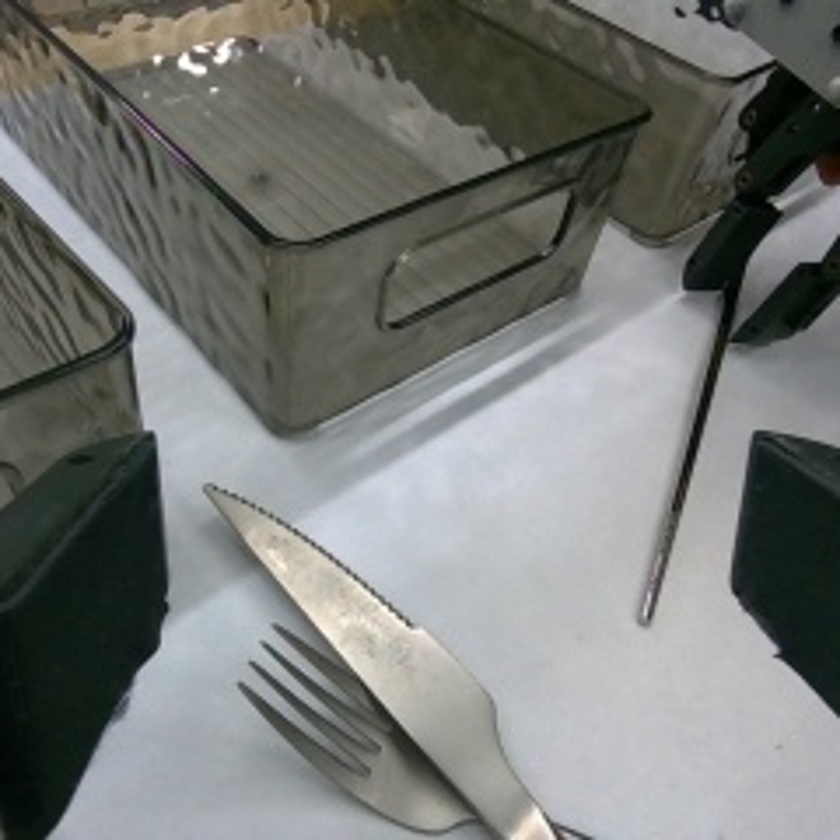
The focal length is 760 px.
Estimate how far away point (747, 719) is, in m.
0.20
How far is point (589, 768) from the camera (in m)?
0.19
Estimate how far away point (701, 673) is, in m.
0.21
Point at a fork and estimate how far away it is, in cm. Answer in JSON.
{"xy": [383, 771], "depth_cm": 17.9}
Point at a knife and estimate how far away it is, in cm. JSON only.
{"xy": [435, 701], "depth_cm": 18.2}
